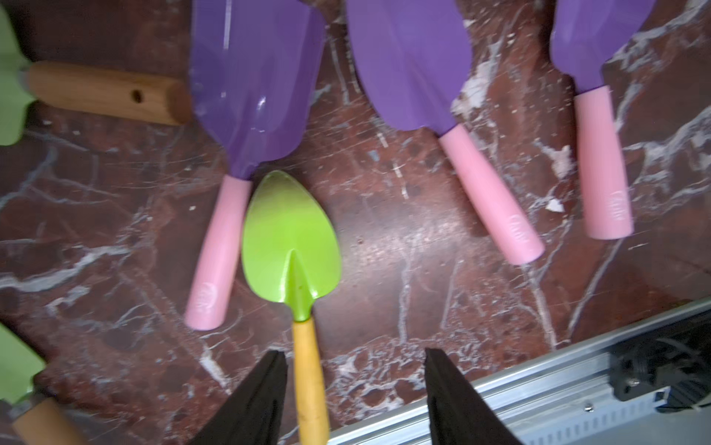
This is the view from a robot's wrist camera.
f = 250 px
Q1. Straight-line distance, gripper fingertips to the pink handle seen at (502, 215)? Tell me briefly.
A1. 14 centimeters from the fingertips.

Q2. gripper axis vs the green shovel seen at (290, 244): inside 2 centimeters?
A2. No

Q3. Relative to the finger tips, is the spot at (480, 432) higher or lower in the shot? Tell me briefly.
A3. The spot at (480, 432) is lower in the shot.

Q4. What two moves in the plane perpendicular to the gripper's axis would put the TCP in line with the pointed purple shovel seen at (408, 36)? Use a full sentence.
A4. Move the gripper 3 centimeters to the right and 11 centimeters up.

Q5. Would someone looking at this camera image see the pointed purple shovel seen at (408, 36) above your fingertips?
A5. Yes.

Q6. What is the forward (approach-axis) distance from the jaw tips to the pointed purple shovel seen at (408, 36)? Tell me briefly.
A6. It's 13 centimeters.

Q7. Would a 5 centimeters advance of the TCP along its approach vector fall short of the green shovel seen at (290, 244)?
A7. Yes

